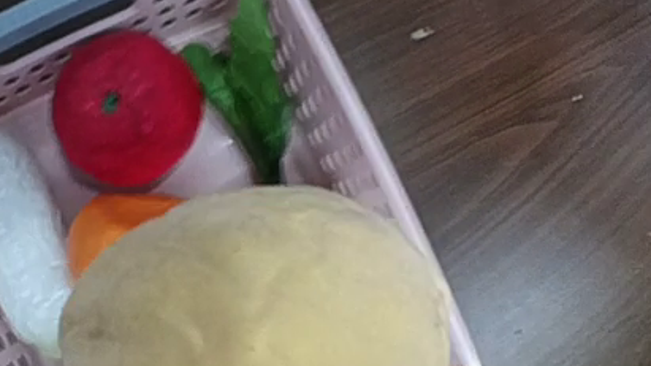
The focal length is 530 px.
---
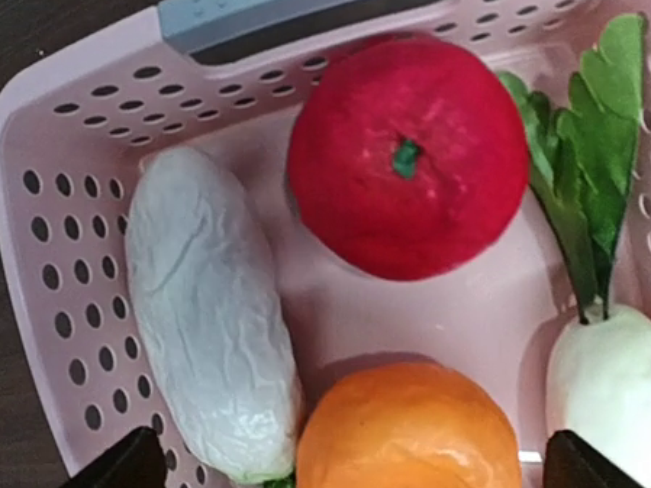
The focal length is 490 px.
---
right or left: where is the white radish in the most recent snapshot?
left

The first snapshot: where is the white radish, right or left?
left

